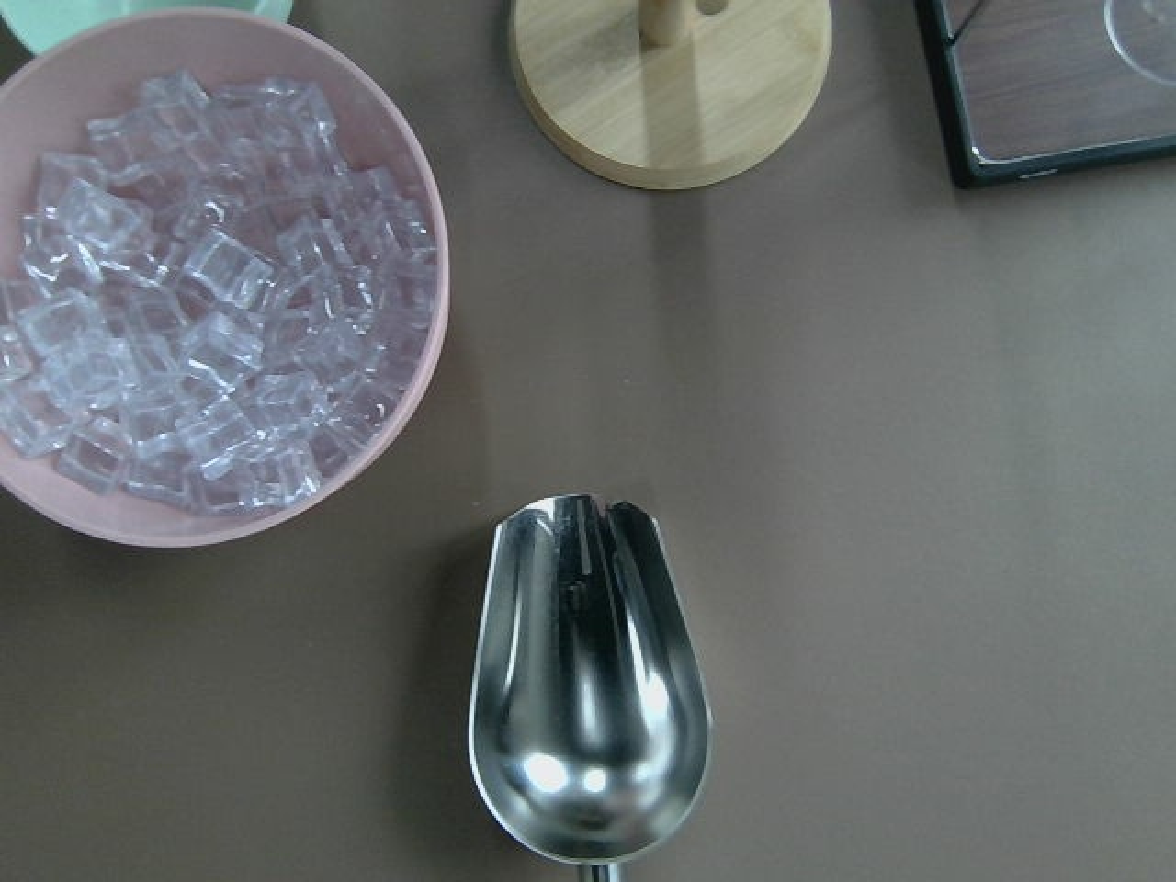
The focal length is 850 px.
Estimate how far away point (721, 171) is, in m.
0.394
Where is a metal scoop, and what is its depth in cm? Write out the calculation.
Pixel: (590, 715)
Edges: (475, 677), (705, 700)
Size in the image = sqrt((705 - 475)^2 + (700 - 677)^2) = 231 px
Actual size ≈ 9.5 cm
Depth = focal length * actual size / size in the image = 850 * 9.5 / 231 = 35.0 cm
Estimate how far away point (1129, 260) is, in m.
0.385
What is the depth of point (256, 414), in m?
0.339
